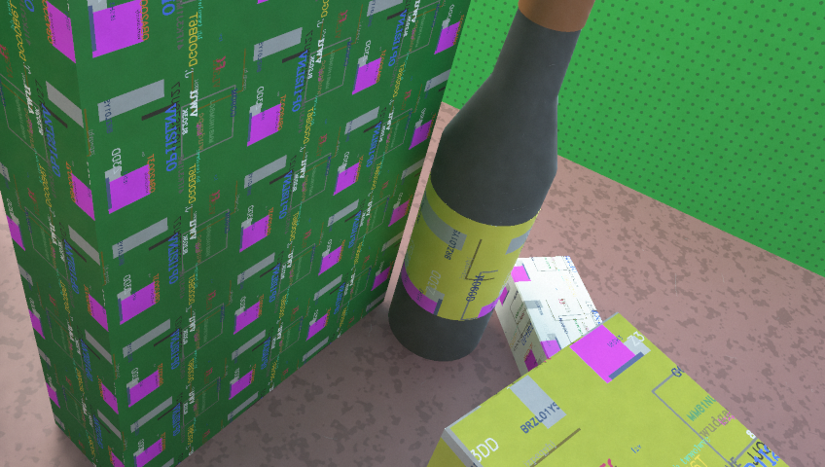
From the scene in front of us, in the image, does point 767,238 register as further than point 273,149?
Yes

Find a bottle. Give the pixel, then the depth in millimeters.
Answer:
[486, 187], 344 millimeters

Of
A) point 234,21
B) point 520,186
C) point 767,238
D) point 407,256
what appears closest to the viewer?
point 234,21

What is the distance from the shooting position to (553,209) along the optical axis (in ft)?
1.85

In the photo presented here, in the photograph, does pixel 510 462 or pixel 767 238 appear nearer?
pixel 510 462

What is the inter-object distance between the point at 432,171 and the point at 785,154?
1.205 ft

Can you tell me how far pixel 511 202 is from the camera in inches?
13.78

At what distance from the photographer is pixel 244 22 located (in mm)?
216

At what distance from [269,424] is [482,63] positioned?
402mm

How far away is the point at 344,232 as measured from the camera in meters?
0.36

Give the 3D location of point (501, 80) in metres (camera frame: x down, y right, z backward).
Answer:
(-0.068, 0.040, -0.327)

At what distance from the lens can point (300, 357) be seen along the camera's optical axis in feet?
1.33

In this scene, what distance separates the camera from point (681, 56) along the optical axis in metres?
0.58

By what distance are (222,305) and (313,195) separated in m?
0.06

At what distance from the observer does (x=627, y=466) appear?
183 mm

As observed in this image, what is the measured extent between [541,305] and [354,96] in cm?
20.4

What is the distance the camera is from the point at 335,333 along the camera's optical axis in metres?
0.43

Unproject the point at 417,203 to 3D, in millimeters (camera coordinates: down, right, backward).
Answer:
(-22, 4, -535)
